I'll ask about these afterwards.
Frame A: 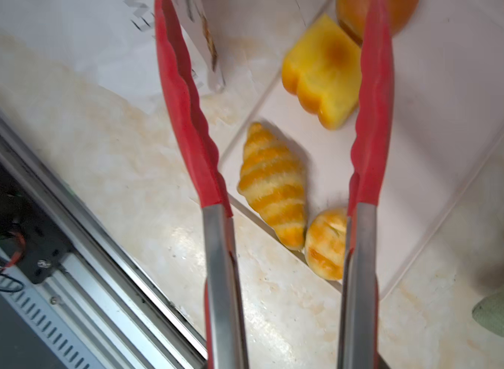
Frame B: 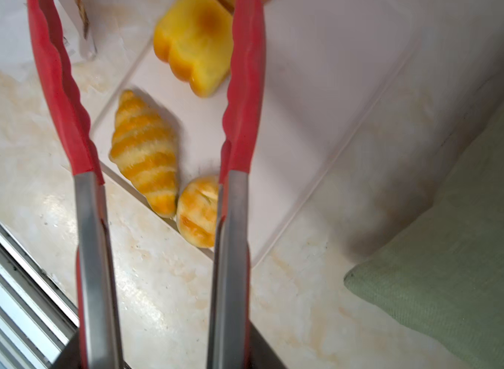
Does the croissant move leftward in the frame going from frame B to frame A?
no
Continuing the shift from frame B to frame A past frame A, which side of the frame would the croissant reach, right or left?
right
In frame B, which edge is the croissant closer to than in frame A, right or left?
left
